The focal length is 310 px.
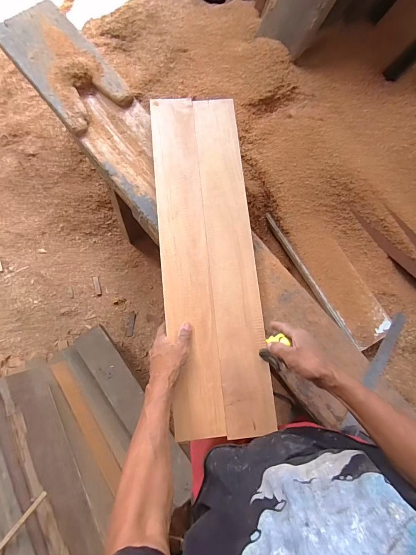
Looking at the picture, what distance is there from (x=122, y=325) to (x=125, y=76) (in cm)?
98.9

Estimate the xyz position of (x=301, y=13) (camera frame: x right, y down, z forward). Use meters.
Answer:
(0.259, -0.732, 0.846)

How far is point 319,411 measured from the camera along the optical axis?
0.658 m

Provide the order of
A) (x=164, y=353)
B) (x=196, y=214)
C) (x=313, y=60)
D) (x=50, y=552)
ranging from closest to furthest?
(x=164, y=353)
(x=196, y=214)
(x=50, y=552)
(x=313, y=60)

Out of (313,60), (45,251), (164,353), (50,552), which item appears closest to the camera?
(164,353)

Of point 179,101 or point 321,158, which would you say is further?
point 321,158

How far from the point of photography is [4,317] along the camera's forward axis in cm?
134.2

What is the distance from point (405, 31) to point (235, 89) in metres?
0.473

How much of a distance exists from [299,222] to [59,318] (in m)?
1.081

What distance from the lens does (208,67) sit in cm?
101.5

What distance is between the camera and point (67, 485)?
0.863m

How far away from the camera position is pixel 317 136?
2.877 feet

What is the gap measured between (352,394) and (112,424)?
89.3 cm

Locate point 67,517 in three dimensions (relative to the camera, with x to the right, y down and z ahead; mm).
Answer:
(-378, 643, 819)

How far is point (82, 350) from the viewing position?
1109 mm

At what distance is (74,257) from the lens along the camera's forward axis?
139.9 centimetres

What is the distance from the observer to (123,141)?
2.539 feet

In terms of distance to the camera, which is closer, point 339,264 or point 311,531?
point 311,531

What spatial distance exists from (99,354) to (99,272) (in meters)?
0.422

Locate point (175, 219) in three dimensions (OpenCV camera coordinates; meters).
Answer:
(-0.072, -0.130, 0.688)

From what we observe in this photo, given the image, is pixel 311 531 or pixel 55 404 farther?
pixel 55 404

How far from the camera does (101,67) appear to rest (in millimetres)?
771

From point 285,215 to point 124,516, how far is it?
80.6 cm
